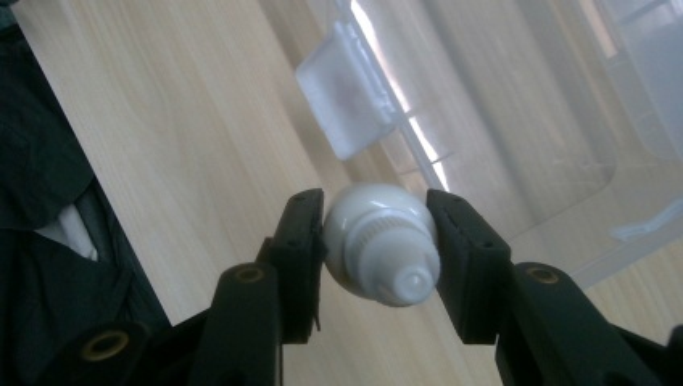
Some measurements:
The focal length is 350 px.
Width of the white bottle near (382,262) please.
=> The white bottle near (382,262): about 27mm.
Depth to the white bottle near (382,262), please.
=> 74mm, roughly.
